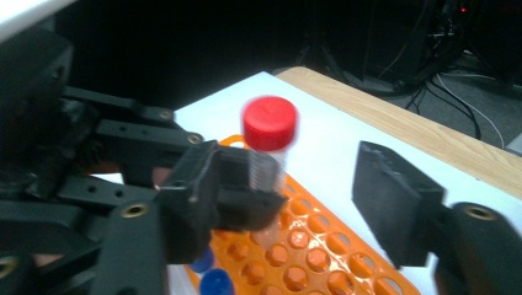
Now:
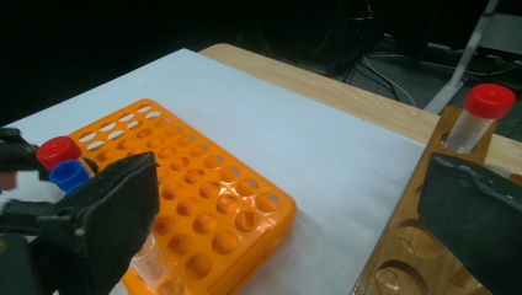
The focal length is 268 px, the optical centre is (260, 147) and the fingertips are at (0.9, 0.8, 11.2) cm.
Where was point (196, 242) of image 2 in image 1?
out of view
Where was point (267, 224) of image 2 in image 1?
out of view
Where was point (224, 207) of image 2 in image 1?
[338, 288]
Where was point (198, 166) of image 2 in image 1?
[302, 226]
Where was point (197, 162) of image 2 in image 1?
[300, 221]
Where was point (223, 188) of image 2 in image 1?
[333, 262]
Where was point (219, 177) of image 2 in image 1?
[327, 246]
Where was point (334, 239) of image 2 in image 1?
out of view
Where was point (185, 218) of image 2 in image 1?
[294, 293]
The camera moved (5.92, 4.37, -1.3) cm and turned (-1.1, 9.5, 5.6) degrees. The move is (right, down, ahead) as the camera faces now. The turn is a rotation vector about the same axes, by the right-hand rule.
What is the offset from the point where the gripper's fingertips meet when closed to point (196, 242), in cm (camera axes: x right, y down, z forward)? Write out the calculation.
Match in image 1: out of view, so can't triangulate
Estimated depth: about 18.6 cm
Right of the camera = (x - centre x) * depth / focal length = (196 - 260) * 18.6 / 268 = -4.4 cm
Down from the camera = (y - centre y) * depth / focal length = (242 - 147) * 18.6 / 268 = 6.6 cm
Offset = (right, down, depth) - fingertips = (-4.4, 6.6, 18.6) - (0.9, 0.8, 11.2) = (-5.3, 5.8, 7.4) cm
If I closed now, would that point be between the fingertips? no
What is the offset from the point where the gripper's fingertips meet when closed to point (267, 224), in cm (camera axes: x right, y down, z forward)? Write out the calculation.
Match in image 1: out of view, so can't triangulate
Estimated depth: about 19.4 cm
Right of the camera = (x - centre x) * depth / focal length = (267 - 260) * 19.4 / 268 = 0.5 cm
Down from the camera = (y - centre y) * depth / focal length = (224 - 147) * 19.4 / 268 = 5.6 cm
Offset = (right, down, depth) - fingertips = (0.5, 5.6, 19.4) - (0.9, 0.8, 11.2) = (-0.4, 4.8, 8.2) cm
If I closed now, would that point be between the fingertips? no
